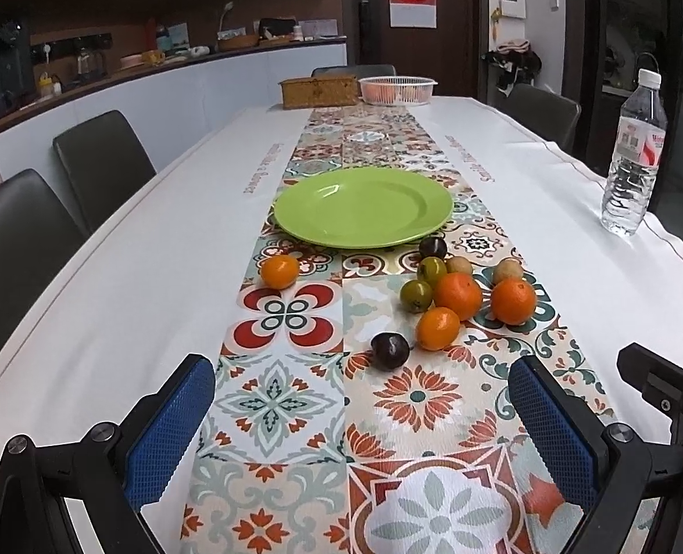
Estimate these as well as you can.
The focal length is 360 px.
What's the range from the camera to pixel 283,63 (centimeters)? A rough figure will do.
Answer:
182 centimeters
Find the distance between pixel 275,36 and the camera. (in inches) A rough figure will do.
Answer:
73 inches
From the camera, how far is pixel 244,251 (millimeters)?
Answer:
402 millimeters
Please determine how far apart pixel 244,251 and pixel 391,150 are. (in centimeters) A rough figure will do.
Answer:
40 centimeters
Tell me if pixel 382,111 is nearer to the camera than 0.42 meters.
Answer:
no
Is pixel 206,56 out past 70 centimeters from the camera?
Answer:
yes
